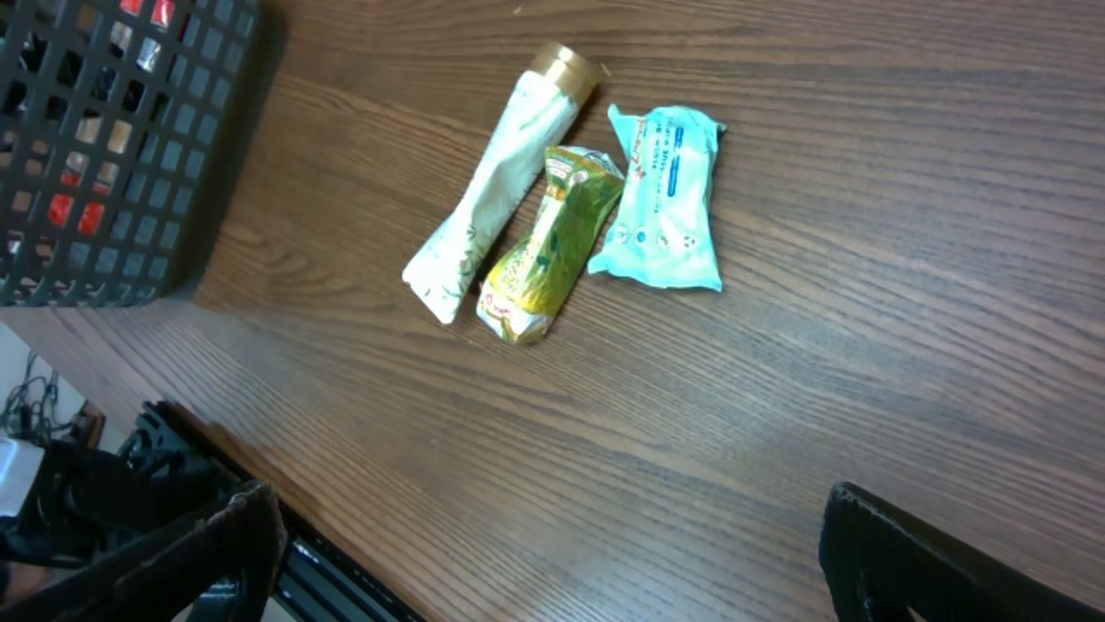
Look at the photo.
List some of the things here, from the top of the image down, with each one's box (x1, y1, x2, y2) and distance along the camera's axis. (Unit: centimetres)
1. white tube: [402, 43, 599, 323], 39.5 cm
2. light blue snack packet: [587, 104, 725, 292], 35.8 cm
3. green yellow snack packet: [477, 147, 625, 344], 36.9 cm

